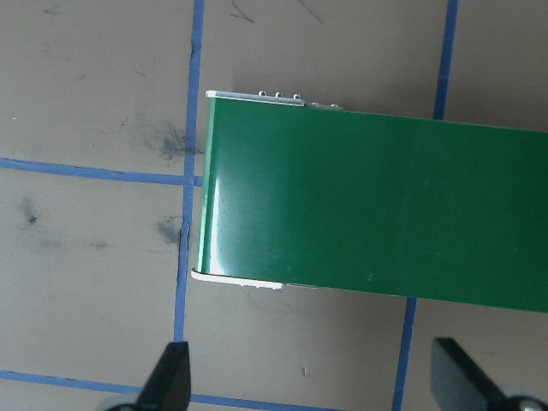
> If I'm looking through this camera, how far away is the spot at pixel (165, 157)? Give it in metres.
0.403 metres.
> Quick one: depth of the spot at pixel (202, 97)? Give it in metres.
0.394 metres.
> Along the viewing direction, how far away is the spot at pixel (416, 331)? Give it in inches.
16.3 inches.
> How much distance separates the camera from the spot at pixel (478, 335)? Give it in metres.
0.411 metres.
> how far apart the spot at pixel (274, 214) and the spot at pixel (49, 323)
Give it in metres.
0.291 metres.
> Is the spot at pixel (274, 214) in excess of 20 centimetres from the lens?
Yes.
